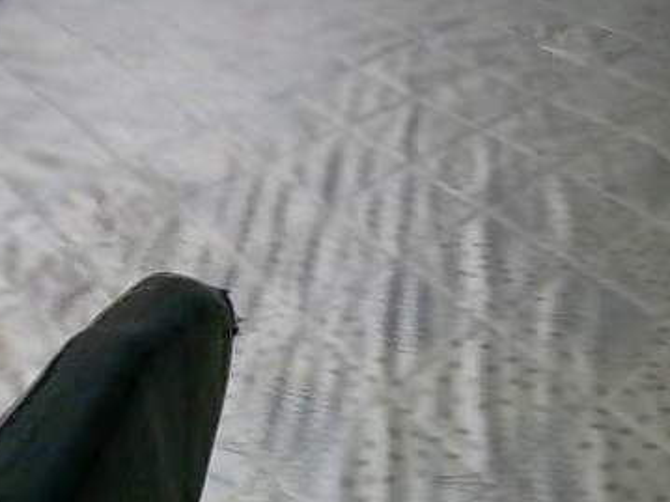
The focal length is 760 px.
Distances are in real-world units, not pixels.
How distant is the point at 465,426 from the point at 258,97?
46.6 cm

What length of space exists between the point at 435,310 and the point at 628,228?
18.9 cm

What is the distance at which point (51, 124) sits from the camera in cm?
82.8

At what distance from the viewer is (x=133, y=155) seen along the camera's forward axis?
2.520ft

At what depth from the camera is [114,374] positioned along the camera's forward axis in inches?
2.91

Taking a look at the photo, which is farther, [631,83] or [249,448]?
[631,83]

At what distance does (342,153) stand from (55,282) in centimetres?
27.8

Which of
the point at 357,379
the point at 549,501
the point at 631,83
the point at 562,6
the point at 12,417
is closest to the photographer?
the point at 12,417

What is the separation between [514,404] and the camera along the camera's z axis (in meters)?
0.50

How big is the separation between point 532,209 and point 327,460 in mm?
293

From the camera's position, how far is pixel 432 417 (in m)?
0.50

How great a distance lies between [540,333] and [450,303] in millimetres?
72

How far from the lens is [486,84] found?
2.653 feet

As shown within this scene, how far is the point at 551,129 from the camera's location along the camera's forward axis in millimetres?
736

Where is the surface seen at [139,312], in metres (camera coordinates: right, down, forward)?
(-0.021, 0.007, 0.085)

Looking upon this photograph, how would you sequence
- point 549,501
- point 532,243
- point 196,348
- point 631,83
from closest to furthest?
1. point 196,348
2. point 549,501
3. point 532,243
4. point 631,83

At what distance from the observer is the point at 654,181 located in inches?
26.10

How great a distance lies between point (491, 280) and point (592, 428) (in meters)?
0.15

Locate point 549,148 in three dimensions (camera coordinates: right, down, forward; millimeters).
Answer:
(208, -98, 715)

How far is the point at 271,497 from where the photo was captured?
1.551ft

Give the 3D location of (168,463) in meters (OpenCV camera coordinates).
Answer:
(-0.017, 0.022, 0.082)

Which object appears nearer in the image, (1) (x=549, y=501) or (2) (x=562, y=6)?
(1) (x=549, y=501)

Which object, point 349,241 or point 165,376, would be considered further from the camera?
point 349,241
